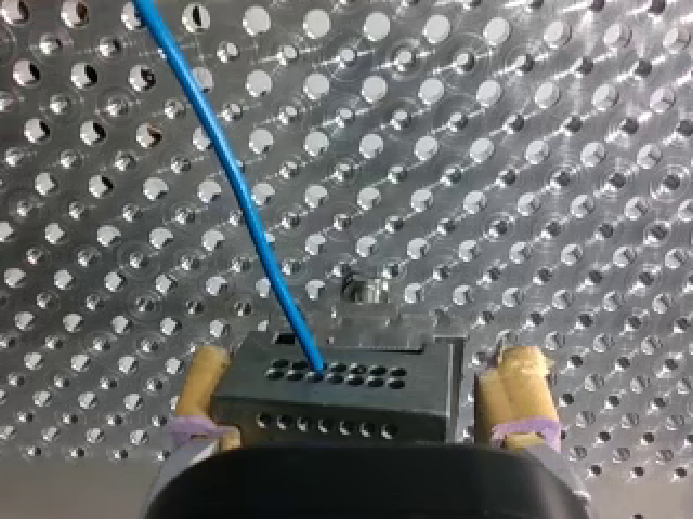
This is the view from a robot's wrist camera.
**Question:** How far is pixel x=663, y=392 from the table located at x=600, y=163 in cm?
**Answer:** It's about 11.2 cm.

**Question:** Which of pixel x=633, y=411 and pixel x=613, y=228 is at the greater distance from the camera?
**Answer:** Pixel x=633, y=411 lies farther out.

**Question:** I need to know which of pixel x=663, y=392 and the table located at x=600, y=163 is farther from the camera.
**Answer:** pixel x=663, y=392

**Question:** Determine whether pixel x=157, y=427 or pixel x=29, y=96 is closer to the camera.
**Answer:** Pixel x=29, y=96 is closer to the camera.

